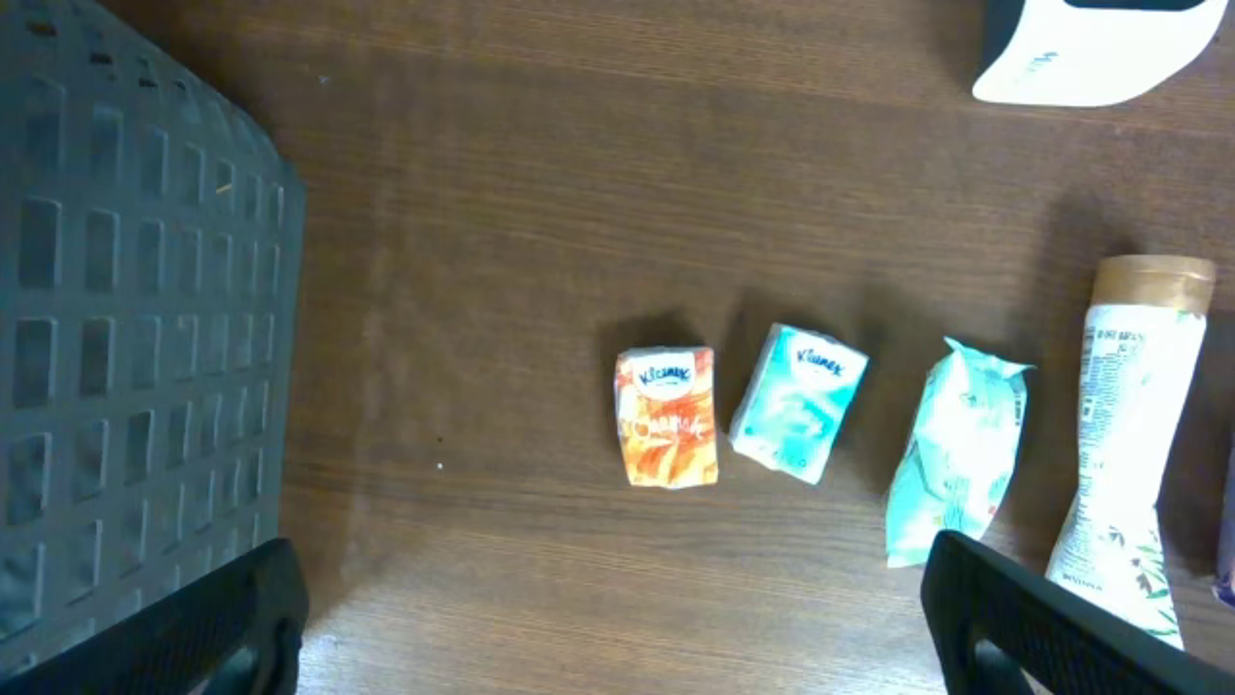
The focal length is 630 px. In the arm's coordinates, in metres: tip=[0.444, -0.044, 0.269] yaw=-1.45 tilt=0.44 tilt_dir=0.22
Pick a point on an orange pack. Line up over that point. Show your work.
Orange pack: at (662, 383)
Spot straight below the gripper: (638, 400)
Offset right in the picture: about 0.013 m
Offset up in the picture: about 0.009 m
Picture right, in the arm's axes = (cos(yaw), sin(yaw)) = (cos(-1.45), sin(-1.45)) = (0.121, -0.993)
Picture up, in the arm's axes = (-sin(yaw), cos(yaw)) = (0.993, 0.121)
Move = offset right * picture right + offset up * picture up = 0.013 * (0.121, -0.993) + 0.009 * (0.993, 0.121) = (0.011, -0.012) m
Target = tip + move = (0.444, -0.044) + (0.011, -0.012) = (0.455, -0.056) m
Length of the move = sqrt(0.011^2 + (-0.012)^2) = 0.016 m
Lined up before the move (within 0.02 m)? 0.016 < 0.02, so yes
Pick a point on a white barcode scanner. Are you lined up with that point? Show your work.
White barcode scanner: at (1073, 51)
Spot straight below the gripper: (638, 400)
Offset right in the picture: about 0.209 m
Offset up in the picture: about 0.176 m
Picture right, in the arm's axes = (cos(yaw), sin(yaw)) = (cos(-1.45), sin(-1.45)) = (0.121, -0.993)
Picture up, in the arm's axes = (-sin(yaw), cos(yaw)) = (0.993, 0.121)
Move = offset right * picture right + offset up * picture up = 0.209 * (0.121, -0.993) + 0.176 * (0.993, 0.121) = (0.200, -0.186) m
Target = tip + move = (0.444, -0.044) + (0.200, -0.186) = (0.644, -0.230) m
Length of the move = sqrt(0.200^2 + (-0.186)^2) = 0.273 m
Lined up (within 0.02 m)? 0.273 >= 0.02, so no
